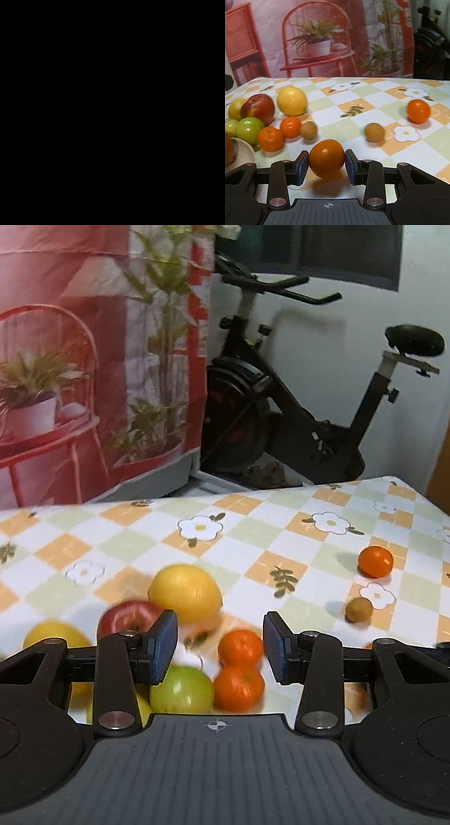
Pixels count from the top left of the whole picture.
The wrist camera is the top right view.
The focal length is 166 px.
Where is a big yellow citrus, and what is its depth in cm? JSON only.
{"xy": [291, 101], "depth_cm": 29.0}
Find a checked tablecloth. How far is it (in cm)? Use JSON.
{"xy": [445, 137], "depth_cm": 18.5}
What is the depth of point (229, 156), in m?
0.198
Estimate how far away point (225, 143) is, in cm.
19.3
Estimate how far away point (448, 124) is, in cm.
20.5
